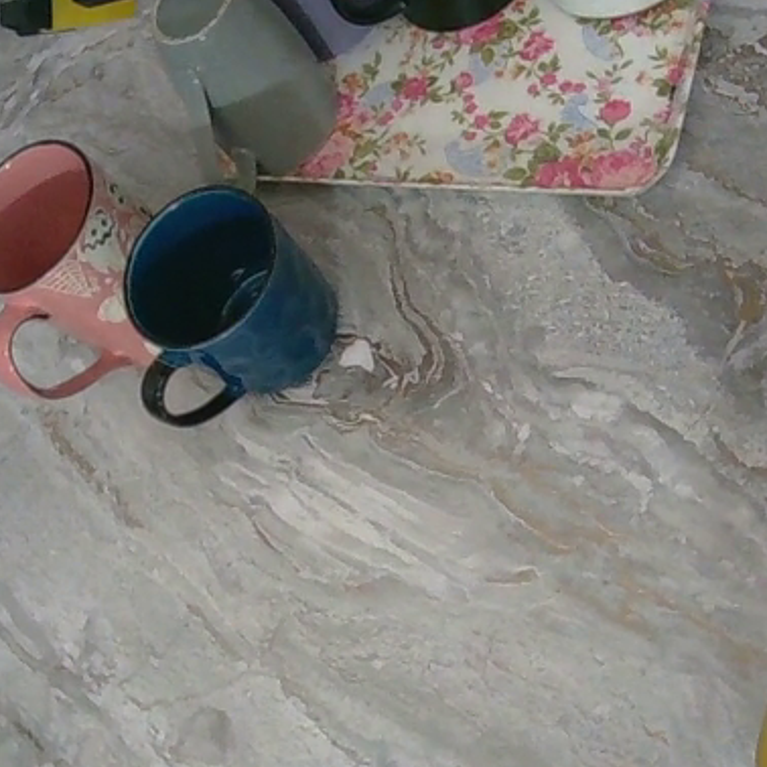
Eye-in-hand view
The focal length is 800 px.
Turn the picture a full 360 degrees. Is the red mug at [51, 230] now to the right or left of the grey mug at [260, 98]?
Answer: left
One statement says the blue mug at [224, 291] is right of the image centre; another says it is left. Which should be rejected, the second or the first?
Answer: the first
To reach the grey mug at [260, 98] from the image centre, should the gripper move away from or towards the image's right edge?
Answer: away from
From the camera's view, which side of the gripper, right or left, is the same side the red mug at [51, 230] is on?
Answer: left
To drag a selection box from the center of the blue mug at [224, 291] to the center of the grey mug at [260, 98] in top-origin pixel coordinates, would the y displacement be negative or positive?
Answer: negative
